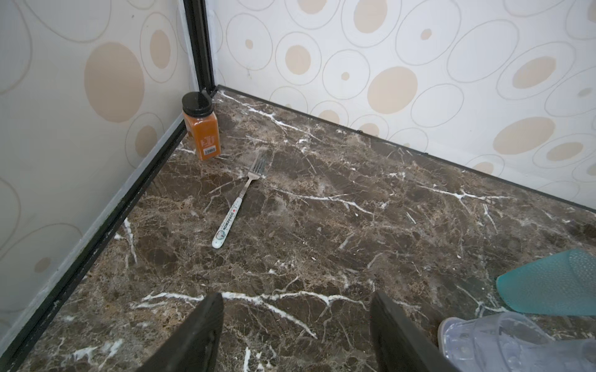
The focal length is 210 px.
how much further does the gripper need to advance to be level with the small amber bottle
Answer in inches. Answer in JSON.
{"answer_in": 10.8}
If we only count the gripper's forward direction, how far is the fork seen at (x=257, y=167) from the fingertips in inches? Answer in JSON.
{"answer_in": 12.5}
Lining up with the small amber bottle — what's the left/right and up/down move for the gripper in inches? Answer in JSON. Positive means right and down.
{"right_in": -5.7, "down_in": -0.7}
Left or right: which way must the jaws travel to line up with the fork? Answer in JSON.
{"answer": "left"}
